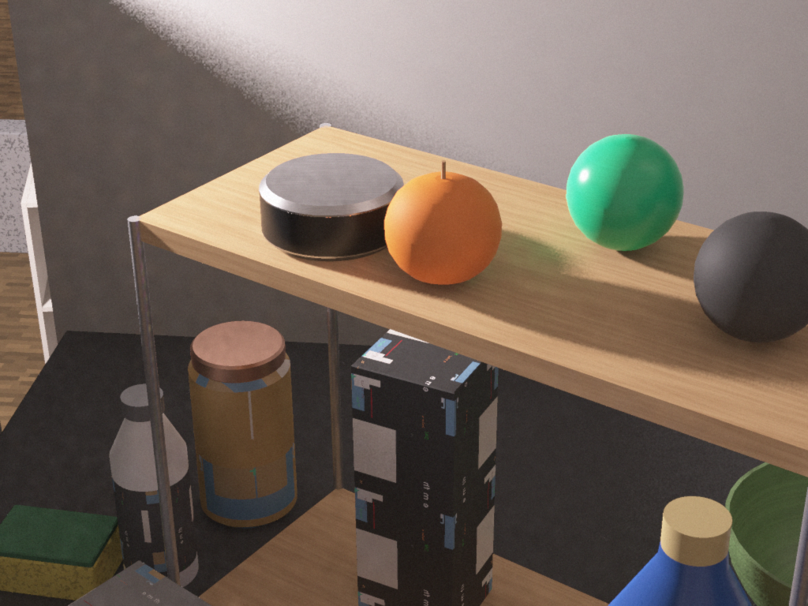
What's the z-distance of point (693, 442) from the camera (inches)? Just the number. 48.2
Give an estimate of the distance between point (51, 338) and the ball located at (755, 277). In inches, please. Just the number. 58.7
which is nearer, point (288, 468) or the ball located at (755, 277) ball located at (755, 277)
